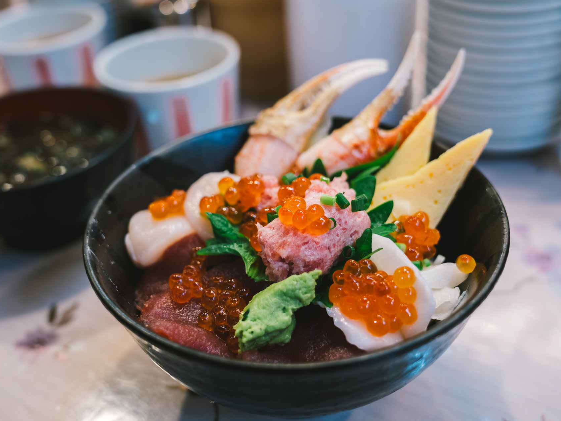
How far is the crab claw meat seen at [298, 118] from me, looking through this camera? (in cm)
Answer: 34.2 centimetres.
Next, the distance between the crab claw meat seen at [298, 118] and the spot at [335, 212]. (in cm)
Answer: 8.5 centimetres.
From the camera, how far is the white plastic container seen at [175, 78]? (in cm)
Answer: 48.1 centimetres.
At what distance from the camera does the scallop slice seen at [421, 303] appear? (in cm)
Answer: 25.8 centimetres.
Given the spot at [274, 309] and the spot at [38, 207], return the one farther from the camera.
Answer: The spot at [38, 207].
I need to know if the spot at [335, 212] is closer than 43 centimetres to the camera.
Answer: Yes.
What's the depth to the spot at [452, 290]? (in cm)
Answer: 27.4 centimetres.
